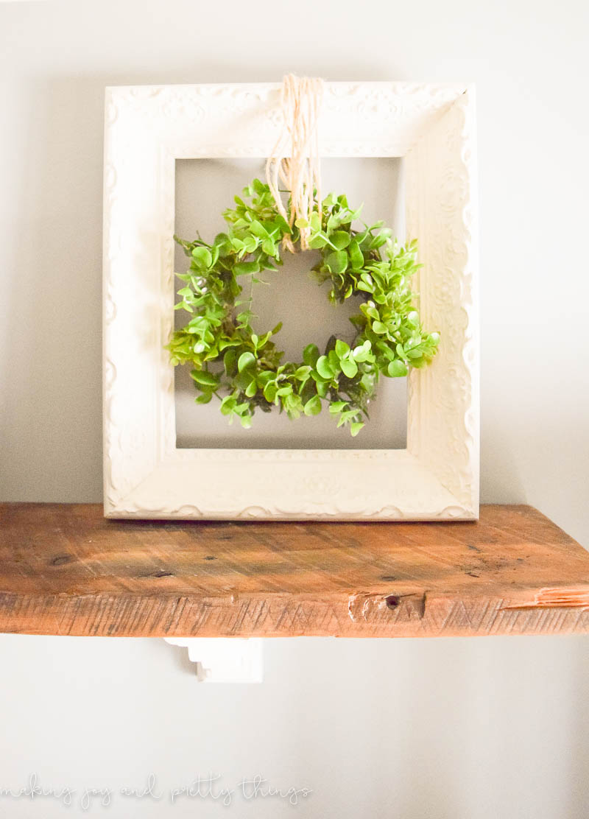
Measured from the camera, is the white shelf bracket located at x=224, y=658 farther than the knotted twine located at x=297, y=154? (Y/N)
Y
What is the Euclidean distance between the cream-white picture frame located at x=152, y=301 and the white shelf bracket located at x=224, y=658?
32.9 centimetres
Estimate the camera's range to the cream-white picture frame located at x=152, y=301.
54.7 centimetres
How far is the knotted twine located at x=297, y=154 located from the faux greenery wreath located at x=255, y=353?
16.3 centimetres
